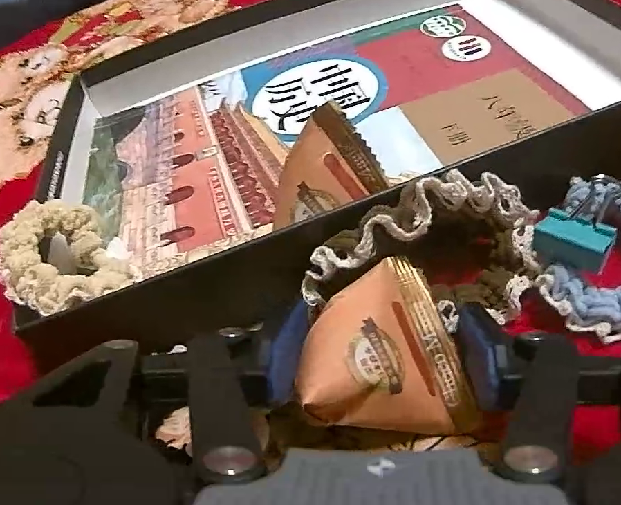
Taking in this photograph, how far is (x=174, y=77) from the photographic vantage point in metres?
0.33

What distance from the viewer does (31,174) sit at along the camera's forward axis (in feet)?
1.04

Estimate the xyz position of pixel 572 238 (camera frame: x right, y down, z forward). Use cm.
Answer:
(8.6, -0.3, 15.4)

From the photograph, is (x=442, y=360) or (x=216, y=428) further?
(x=442, y=360)

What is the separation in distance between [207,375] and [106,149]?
0.809 ft

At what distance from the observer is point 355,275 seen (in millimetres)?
165

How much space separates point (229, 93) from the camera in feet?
1.00

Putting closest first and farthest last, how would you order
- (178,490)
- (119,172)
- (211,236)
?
(178,490) < (211,236) < (119,172)

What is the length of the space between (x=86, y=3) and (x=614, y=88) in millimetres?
639

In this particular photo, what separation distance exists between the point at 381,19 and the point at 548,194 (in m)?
0.20

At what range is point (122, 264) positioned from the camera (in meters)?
0.21

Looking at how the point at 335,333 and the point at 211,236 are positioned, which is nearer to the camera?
the point at 335,333

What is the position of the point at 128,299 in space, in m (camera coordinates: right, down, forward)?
(-0.063, 0.017, 0.170)

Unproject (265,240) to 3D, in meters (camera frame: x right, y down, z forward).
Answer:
(-0.015, -0.004, 0.167)

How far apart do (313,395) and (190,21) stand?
40.3 cm

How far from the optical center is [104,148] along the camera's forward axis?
29.8 centimetres

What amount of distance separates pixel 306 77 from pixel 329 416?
0.23 m

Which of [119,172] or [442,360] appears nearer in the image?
[442,360]

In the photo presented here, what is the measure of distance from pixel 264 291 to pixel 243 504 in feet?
0.41

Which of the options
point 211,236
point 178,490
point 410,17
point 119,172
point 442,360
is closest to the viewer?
point 178,490

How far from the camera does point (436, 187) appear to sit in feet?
0.51

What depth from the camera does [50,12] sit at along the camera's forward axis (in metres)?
0.56

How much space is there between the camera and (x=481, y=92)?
25.1cm
